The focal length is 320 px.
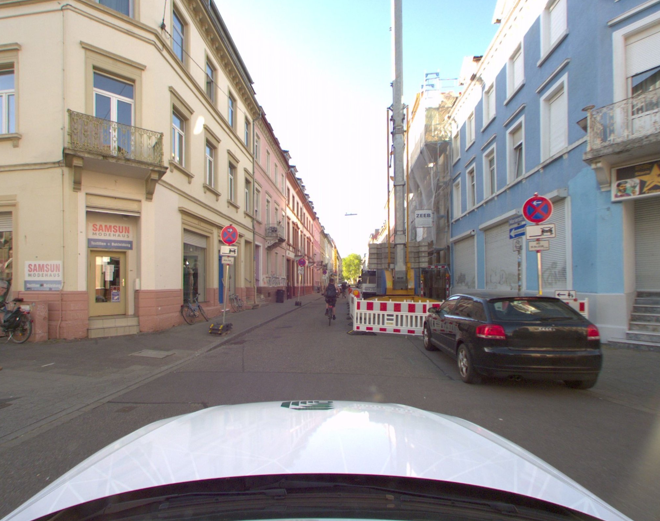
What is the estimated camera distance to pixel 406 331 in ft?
30.5

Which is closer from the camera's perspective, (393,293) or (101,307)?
(101,307)

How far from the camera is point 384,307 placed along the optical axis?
9.54m

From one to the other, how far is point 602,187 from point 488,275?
22.0 feet

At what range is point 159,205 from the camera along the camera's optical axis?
9487 millimetres

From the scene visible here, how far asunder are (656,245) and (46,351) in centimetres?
1460

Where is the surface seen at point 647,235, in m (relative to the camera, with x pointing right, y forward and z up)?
(7.86, 8.76, 0.57)

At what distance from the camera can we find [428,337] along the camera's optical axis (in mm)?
7524

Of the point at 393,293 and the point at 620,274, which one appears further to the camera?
the point at 393,293

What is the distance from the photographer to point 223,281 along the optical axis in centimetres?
1495

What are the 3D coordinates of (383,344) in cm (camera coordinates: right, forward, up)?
(135, 831, -216)

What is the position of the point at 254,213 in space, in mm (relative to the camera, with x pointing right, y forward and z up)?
(-4708, 19272, 2812)

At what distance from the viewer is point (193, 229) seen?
11.8 meters

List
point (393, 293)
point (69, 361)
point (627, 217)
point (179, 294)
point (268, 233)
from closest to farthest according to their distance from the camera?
point (69, 361), point (627, 217), point (179, 294), point (393, 293), point (268, 233)

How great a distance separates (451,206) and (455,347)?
1609 centimetres

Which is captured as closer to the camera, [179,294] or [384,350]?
[384,350]

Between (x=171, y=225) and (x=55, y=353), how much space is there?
5.07m

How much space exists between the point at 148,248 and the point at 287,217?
21.0 metres

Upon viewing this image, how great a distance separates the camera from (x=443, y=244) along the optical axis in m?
21.8

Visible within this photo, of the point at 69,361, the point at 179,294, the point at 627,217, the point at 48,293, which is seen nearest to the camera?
the point at 69,361

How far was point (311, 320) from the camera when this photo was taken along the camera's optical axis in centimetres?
1360

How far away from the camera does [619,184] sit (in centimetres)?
817

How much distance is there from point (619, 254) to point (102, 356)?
39.5ft
